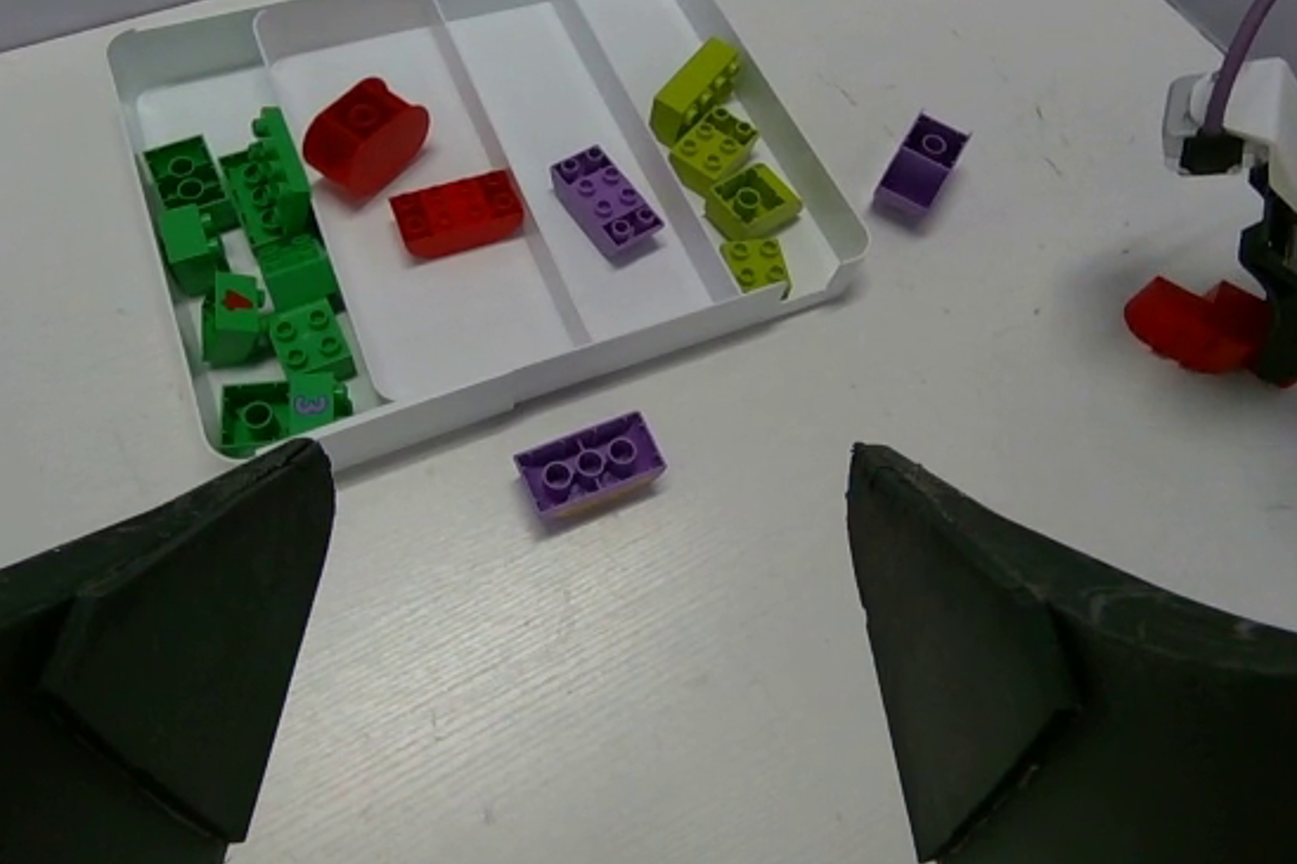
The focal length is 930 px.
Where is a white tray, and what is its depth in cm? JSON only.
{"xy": [538, 60], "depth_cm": 56.6}
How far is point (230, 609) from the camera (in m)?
0.11
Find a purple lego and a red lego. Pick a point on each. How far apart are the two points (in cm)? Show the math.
Purple lego: pixel (602, 462), depth ≈ 42.8 cm
Red lego: pixel (450, 218), depth ≈ 47.9 cm
Offset across the image ≈ 14.3 cm
Depth offset = 47.9 - 42.8 = 5.1 cm
Straight-line distance = √(offset across the image² + depth offset²) = √(14.3² + 5.1²) = 15.2 cm
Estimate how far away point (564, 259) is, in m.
0.50
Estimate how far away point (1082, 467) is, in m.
0.47
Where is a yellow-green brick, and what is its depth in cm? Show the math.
Position in the image: (701, 84)
Edges: (656, 132), (735, 48)
Span in the image = √((735 - 656)² + (132 - 48)²) = 115 px
Real span ≈ 7.0 cm
Distance = focal length · real span / span in the image = 930 · 7.0 / 115 = 56.6 cm
